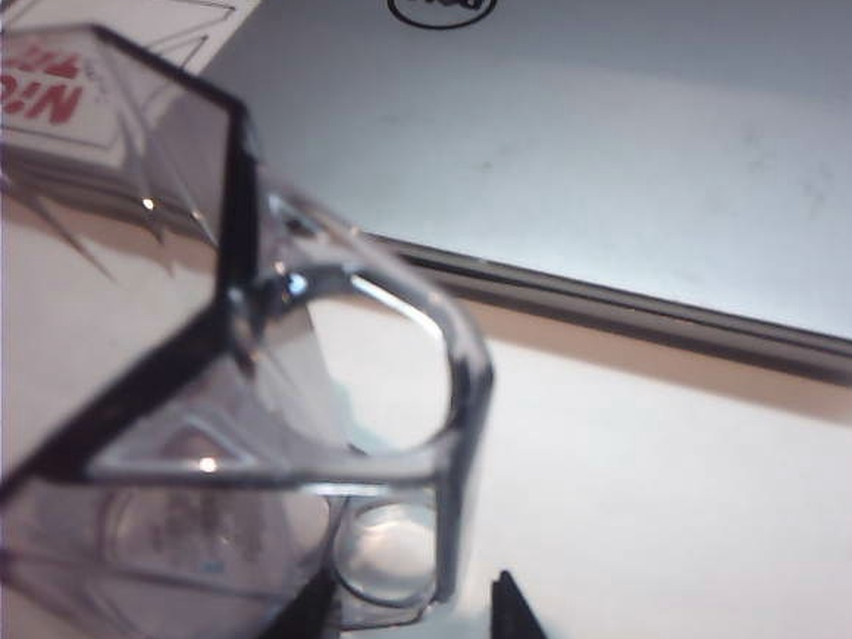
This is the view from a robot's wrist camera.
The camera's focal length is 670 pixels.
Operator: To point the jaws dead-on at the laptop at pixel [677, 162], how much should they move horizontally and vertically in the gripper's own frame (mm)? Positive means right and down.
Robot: (64, -23)
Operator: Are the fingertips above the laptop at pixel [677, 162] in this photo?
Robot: no
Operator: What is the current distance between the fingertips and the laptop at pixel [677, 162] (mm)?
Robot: 149
